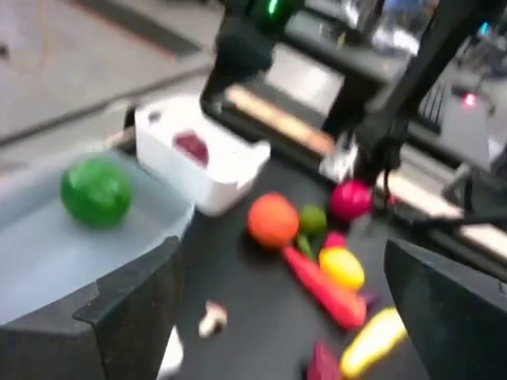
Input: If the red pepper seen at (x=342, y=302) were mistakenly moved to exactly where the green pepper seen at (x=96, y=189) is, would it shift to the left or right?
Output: left
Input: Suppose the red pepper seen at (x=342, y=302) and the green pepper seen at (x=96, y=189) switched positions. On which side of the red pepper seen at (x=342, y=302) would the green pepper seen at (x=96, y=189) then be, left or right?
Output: right
